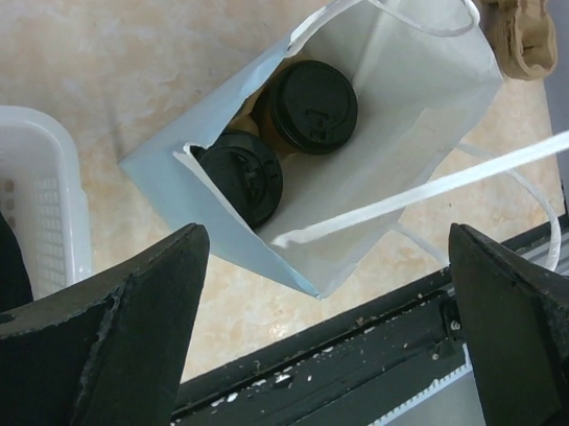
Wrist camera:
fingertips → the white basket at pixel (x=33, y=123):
0.27 metres
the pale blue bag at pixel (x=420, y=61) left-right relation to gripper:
Right
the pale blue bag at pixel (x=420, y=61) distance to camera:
0.36 metres
